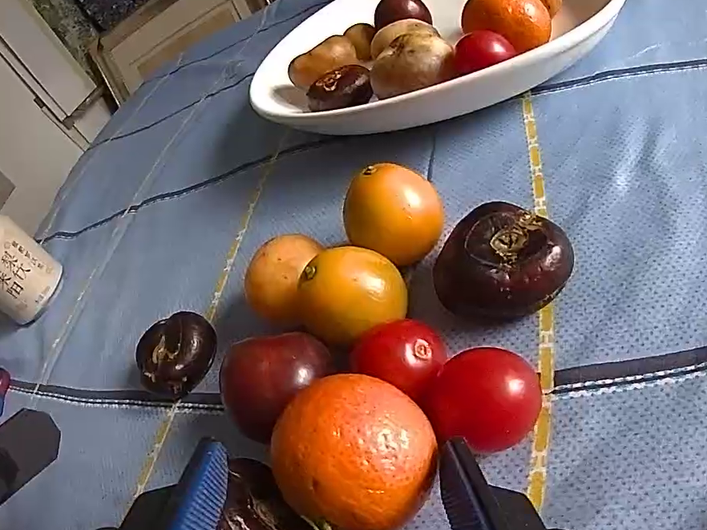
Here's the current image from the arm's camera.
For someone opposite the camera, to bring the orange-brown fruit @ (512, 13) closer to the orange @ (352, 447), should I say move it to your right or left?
Right
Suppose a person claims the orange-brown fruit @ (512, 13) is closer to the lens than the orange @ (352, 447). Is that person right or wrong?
Wrong
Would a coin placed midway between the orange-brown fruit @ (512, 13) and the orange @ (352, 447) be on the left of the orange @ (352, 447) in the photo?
No
